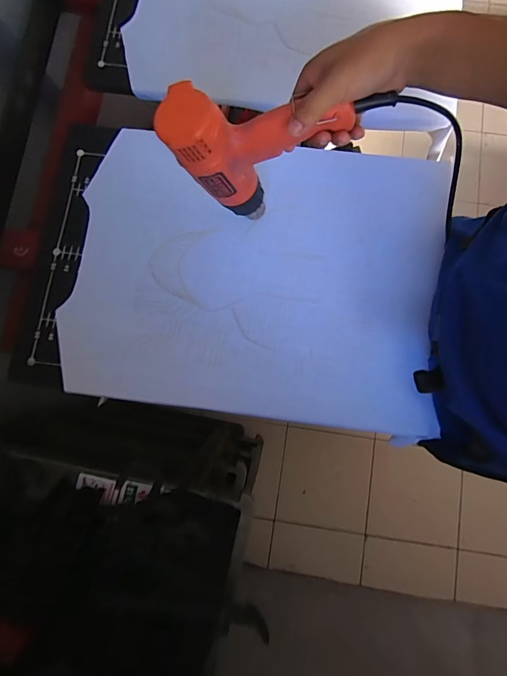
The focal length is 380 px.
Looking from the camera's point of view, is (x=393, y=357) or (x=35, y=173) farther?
(x=35, y=173)

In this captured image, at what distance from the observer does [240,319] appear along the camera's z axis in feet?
1.79

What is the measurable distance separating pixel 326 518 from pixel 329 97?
4.607 ft

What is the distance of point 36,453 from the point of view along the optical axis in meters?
0.62

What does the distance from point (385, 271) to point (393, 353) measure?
0.12 meters

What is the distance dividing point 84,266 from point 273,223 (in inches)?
11.17

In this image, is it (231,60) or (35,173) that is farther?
(35,173)

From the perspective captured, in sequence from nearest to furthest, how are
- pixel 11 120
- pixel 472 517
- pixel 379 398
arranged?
pixel 379 398, pixel 11 120, pixel 472 517

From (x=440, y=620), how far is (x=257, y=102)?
149.1cm

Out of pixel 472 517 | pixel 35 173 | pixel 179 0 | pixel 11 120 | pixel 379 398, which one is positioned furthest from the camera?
pixel 472 517

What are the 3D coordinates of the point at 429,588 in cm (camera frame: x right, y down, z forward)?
(61.5, 84.5, 137.9)

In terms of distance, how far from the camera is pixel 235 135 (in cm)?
35.7

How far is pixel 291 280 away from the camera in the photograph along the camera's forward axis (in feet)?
1.78

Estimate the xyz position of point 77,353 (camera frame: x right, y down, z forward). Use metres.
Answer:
(-0.245, 0.015, 0.566)

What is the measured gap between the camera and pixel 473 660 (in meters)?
1.06

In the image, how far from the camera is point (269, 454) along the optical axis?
1422 millimetres

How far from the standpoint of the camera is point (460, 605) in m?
1.35

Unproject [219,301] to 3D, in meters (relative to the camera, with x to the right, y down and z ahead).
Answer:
(-0.046, -0.058, 0.548)

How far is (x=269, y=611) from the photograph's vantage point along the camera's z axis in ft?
3.83

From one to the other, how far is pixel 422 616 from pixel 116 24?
1.68 metres

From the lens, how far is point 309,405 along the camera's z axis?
0.53m

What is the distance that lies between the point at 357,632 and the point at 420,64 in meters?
1.33

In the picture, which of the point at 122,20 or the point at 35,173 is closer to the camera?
the point at 122,20
